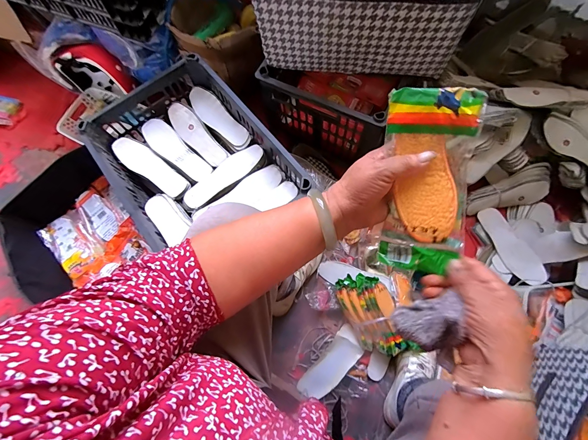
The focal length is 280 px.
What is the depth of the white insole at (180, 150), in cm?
72.8
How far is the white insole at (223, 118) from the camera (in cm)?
75.1
